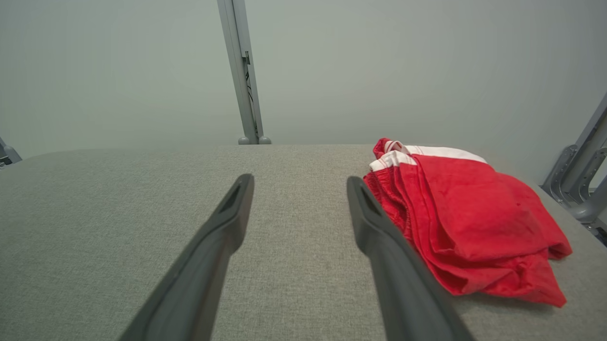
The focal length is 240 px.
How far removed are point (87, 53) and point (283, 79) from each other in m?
0.582

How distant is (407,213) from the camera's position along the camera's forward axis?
21.5 centimetres

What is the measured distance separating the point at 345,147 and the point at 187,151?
31.7 centimetres

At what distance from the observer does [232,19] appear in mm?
594

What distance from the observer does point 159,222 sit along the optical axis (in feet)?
0.986

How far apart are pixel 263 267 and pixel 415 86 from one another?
0.626 meters

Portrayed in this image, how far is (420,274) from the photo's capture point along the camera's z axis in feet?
0.208

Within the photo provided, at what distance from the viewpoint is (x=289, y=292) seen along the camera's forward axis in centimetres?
22.4

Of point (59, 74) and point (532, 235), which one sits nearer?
point (532, 235)

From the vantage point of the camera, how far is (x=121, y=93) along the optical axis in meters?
0.725

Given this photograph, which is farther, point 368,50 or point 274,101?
point 274,101

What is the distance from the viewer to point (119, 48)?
0.646 m

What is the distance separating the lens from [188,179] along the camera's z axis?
1.239 feet

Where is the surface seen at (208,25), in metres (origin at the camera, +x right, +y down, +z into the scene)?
(-0.245, -0.376, 0.599)

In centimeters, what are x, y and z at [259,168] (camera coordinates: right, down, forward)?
(-7.5, -0.4, 40.0)

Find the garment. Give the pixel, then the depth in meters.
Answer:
(468, 220), 0.212 meters

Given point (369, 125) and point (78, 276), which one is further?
point (369, 125)
